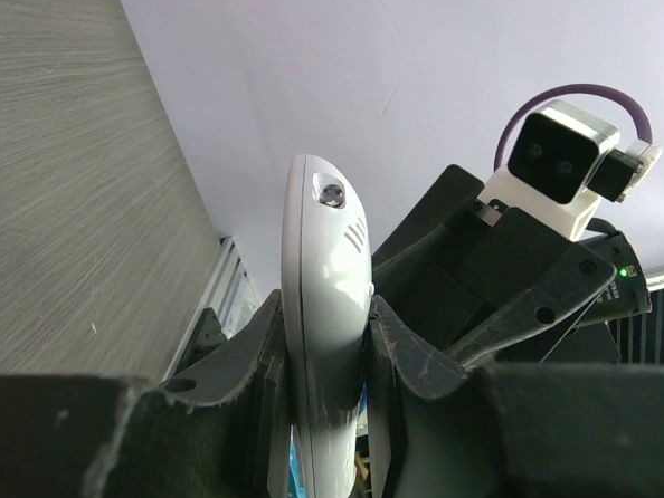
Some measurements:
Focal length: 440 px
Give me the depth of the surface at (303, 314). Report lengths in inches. roughly 3.6 in
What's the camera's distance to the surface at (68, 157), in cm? roughly 37.4 cm
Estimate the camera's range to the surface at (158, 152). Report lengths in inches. roughly 21.9 in
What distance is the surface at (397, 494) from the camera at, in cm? roughly 7.2 cm
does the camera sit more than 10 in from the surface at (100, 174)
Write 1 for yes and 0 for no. 1
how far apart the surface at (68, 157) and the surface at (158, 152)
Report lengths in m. roughly 0.189 m
